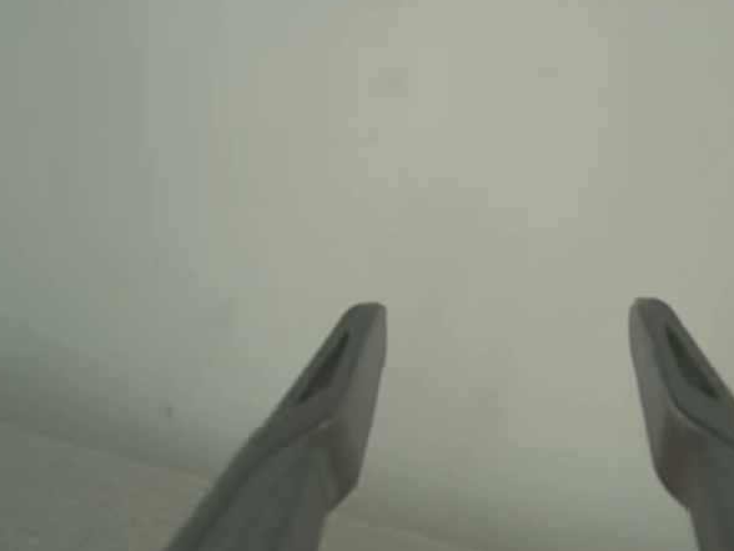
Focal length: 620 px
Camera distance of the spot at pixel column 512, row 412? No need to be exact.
39 centimetres.

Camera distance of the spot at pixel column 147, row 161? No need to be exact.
39 centimetres.

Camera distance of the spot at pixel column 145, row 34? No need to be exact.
37 centimetres.

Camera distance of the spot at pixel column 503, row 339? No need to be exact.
38 centimetres.

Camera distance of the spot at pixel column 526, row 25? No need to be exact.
31 centimetres.

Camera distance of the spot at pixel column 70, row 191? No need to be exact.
42 centimetres.

